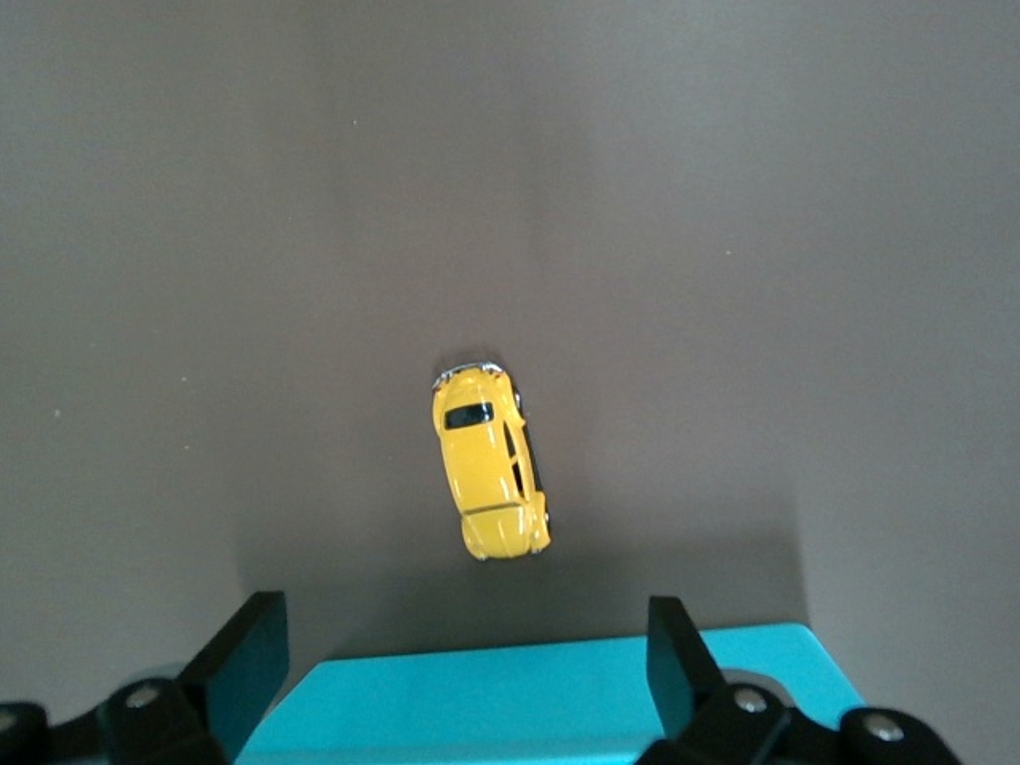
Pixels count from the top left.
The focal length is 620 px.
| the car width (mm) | 48 |
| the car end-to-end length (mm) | 106 |
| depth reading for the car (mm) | 314 |
